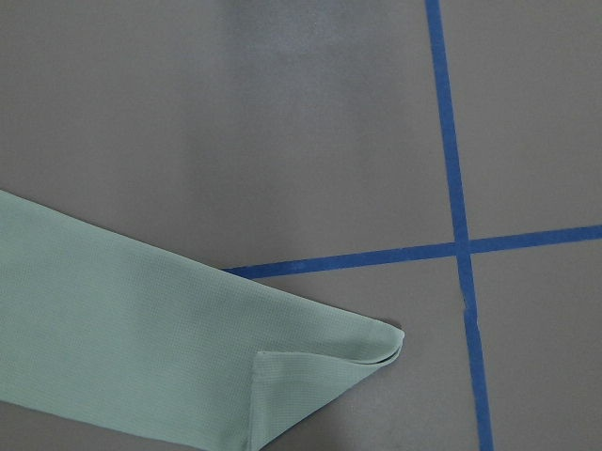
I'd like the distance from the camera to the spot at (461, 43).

31.7 cm

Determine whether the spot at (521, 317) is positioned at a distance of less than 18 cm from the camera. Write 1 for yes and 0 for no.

0

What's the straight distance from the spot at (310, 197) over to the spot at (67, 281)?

19.6 cm

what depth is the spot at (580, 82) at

31.2 cm

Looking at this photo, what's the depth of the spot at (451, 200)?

31.6 cm

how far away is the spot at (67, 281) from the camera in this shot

33.0 cm

